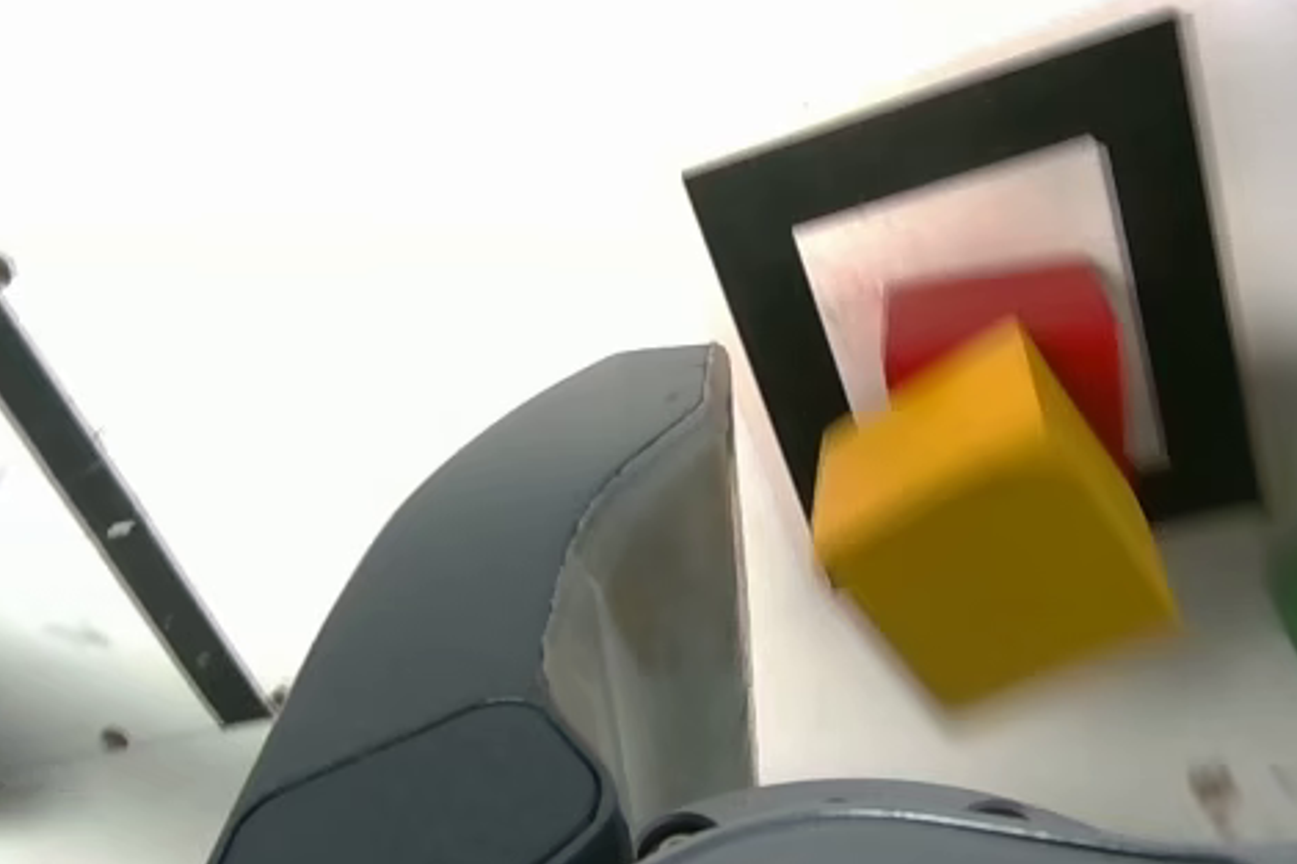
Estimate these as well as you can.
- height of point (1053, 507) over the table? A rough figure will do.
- It's 8 centimeters up.
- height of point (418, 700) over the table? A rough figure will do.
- Its height is 16 centimeters.
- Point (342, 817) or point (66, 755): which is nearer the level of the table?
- It's point (66, 755).
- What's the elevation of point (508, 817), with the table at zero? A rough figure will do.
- It's 17 centimeters up.
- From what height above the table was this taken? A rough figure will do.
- It's 22 centimeters up.
